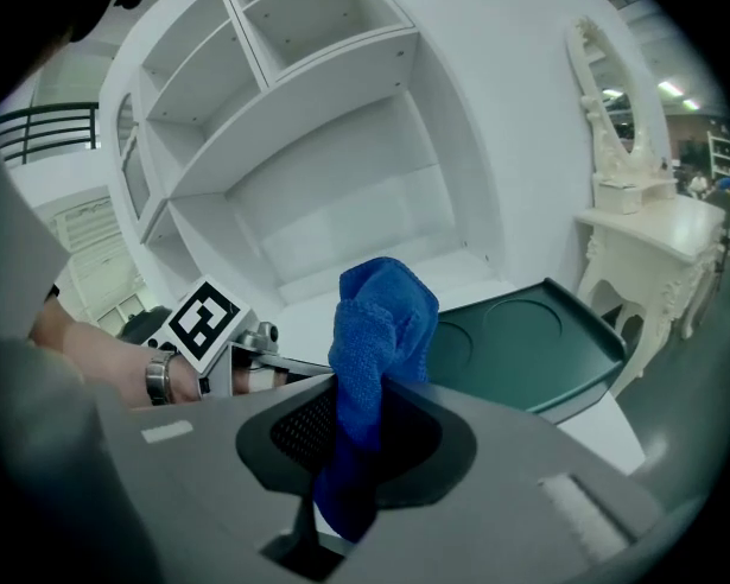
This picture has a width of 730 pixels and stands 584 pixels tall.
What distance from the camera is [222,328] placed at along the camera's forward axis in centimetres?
11.7

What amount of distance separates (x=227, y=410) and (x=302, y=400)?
3.1 centimetres

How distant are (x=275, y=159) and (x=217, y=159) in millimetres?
208

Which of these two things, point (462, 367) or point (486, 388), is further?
point (462, 367)

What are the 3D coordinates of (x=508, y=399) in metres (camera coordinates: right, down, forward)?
(0.114, 0.086, 0.107)

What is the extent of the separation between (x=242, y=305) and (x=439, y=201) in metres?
0.560

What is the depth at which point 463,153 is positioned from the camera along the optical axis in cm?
27.5

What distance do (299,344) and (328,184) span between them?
0.478 metres

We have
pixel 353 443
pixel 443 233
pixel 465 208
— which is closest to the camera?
pixel 353 443

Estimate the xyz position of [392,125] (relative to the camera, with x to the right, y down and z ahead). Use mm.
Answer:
(78, -475, 396)

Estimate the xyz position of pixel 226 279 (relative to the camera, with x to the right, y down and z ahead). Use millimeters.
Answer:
(-439, -38, 484)

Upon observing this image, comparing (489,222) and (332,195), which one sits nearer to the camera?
(489,222)

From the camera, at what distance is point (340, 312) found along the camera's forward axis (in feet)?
0.347

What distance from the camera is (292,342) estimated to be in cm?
44.4

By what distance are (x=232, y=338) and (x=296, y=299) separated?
589 mm

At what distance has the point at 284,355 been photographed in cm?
40.8

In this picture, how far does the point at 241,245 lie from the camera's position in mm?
569

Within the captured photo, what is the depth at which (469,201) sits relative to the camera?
0.352 meters

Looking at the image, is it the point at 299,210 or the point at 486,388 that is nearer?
the point at 486,388

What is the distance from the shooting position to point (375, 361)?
0.094 metres

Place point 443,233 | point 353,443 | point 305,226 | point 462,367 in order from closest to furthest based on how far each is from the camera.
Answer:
point 353,443 < point 462,367 < point 443,233 < point 305,226

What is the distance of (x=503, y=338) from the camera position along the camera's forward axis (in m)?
0.154

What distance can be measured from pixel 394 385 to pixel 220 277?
606 millimetres
